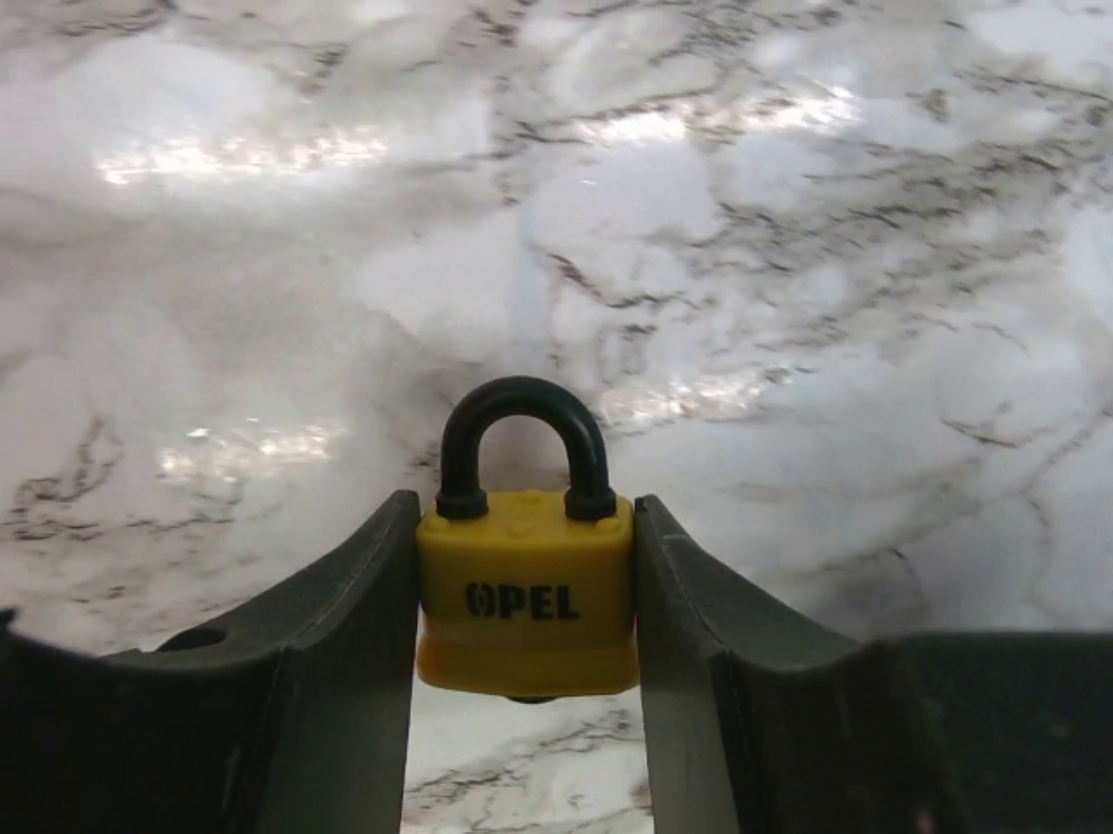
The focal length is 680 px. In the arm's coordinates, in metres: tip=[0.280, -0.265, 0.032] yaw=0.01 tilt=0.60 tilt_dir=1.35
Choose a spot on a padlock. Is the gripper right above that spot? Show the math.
Padlock: at (527, 572)
Spot straight below the gripper: (532, 511)
Offset right in the picture ≈ -0.003 m
Offset up in the picture ≈ -0.003 m
Picture right, in the arm's axes = (cos(yaw), sin(yaw)) = (cos(0.01), sin(0.01)) = (1.000, 0.010)
Picture up, in the arm's axes = (-sin(yaw), cos(yaw)) = (-0.010, 1.000)
Move = offset right × picture right + offset up × picture up = -0.003 × (1.000, 0.010) + (-0.003) × (-0.010, 1.000) = (-0.003, -0.003) m
New position = tip + move = (0.280, -0.265) + (-0.003, -0.003) = (0.277, -0.268) m
Length of the move = √((-0.003)² + (-0.003)²) = 0.004 m
Lined up (within 0.02 m)? 0.004 < 0.02, so yes
